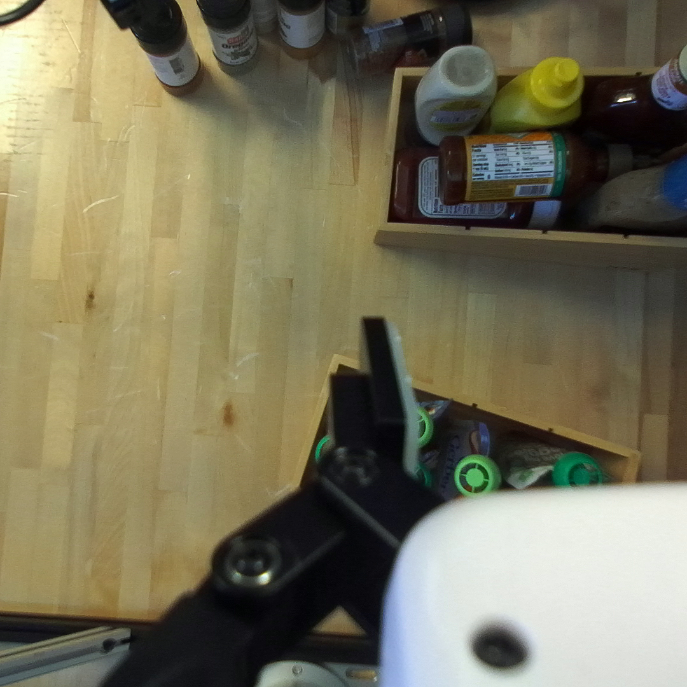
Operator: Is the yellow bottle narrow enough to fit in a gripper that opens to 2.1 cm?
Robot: no
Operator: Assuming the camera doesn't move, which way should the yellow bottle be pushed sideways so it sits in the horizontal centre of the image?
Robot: left
